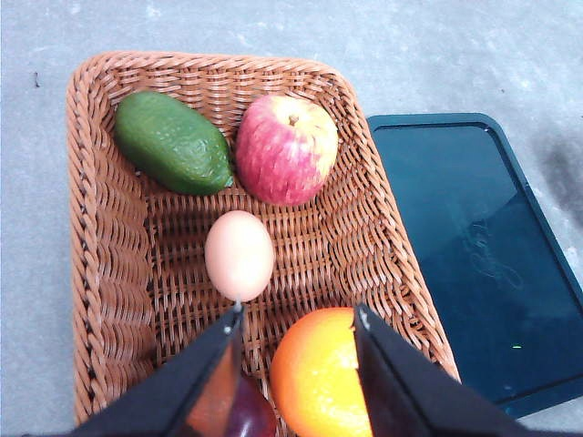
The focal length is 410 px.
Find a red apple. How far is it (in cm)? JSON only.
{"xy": [286, 147], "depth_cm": 26.1}
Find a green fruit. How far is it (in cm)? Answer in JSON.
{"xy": [162, 136], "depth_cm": 25.8}
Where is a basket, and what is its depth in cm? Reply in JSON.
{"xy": [144, 295], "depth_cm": 25.7}
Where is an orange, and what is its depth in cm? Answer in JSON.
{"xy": [316, 391], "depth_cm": 21.3}
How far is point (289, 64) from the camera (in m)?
0.316
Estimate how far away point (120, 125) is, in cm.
26.3
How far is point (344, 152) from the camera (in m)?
0.317
